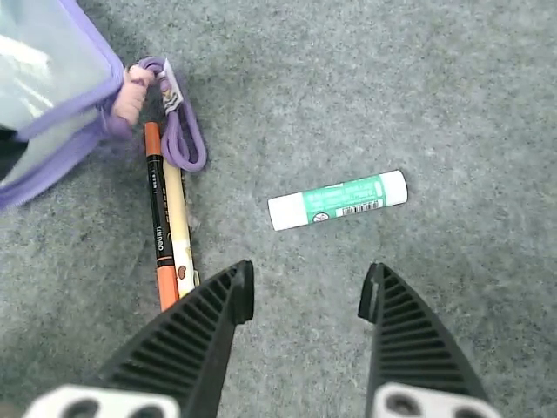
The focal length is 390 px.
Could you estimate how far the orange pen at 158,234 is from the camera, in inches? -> 9.7in
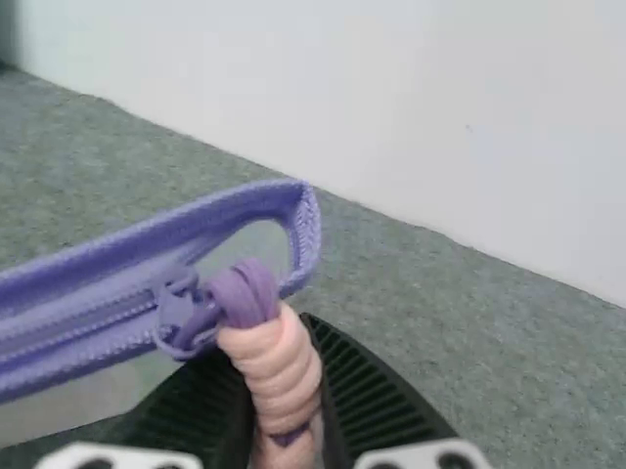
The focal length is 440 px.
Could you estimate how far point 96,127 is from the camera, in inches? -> 19.0in
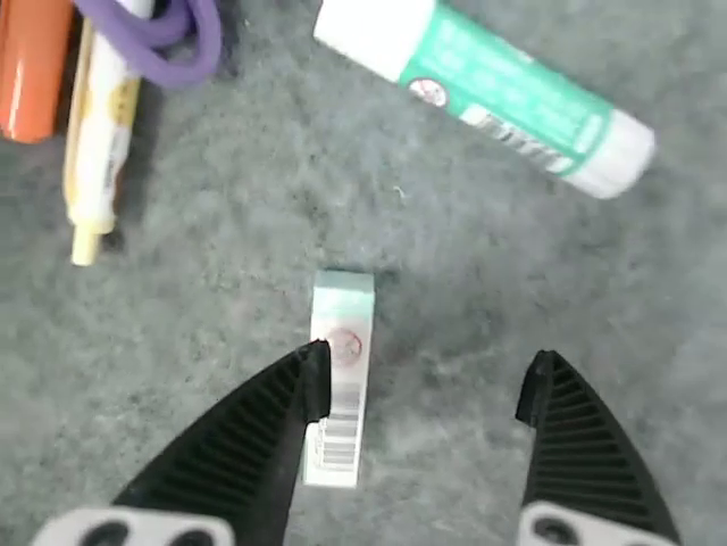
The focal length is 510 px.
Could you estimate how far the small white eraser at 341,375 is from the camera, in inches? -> 5.4in
